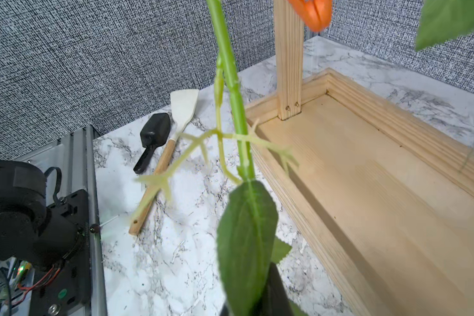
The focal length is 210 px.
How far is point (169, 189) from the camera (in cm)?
38.5
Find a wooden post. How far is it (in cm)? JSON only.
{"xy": [289, 24], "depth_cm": 33.1}
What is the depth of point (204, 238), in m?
0.317
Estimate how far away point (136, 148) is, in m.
0.474
